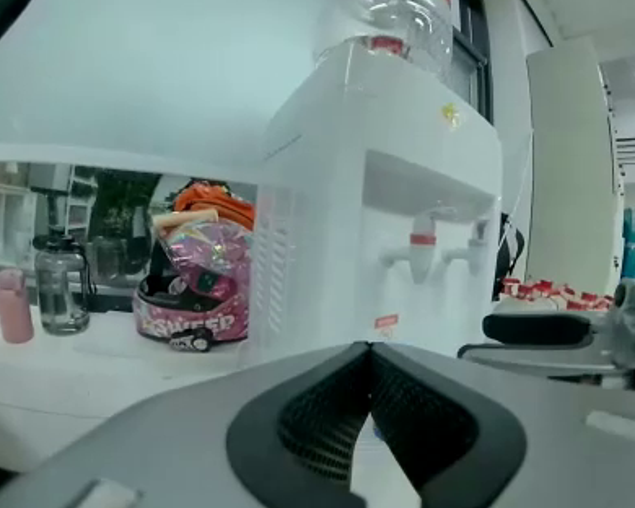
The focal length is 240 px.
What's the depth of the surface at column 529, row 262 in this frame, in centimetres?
about 95.7 centimetres
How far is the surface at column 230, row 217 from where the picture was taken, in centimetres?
about 59.7 centimetres
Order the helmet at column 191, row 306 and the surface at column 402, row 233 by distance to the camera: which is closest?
the surface at column 402, row 233
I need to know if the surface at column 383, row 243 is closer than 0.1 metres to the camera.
no
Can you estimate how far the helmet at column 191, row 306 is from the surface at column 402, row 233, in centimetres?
about 41.8 centimetres
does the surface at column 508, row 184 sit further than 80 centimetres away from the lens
yes
